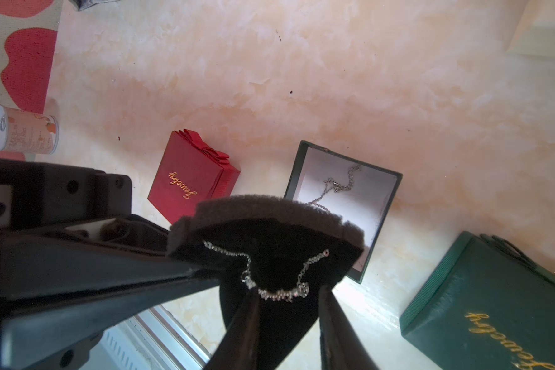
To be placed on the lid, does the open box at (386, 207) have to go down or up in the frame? down
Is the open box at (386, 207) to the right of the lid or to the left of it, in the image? left
